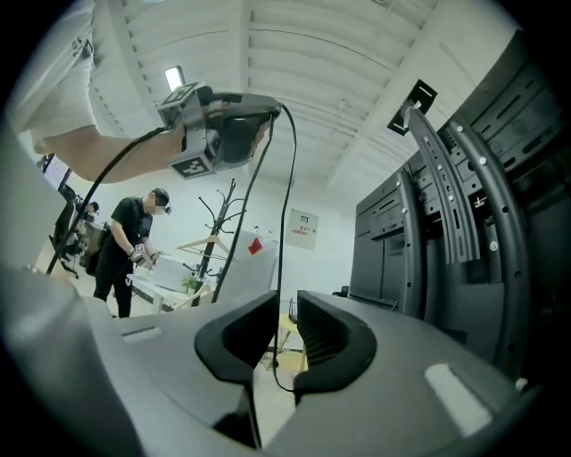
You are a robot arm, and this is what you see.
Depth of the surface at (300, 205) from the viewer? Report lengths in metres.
about 2.224 metres
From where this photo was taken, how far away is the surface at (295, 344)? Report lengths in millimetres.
about 1529 millimetres
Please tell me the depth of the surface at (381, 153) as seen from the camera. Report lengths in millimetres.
about 1580 millimetres
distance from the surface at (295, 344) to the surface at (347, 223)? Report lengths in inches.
about 82.6 inches
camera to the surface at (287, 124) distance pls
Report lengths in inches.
about 62.0 inches
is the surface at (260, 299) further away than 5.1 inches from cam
no
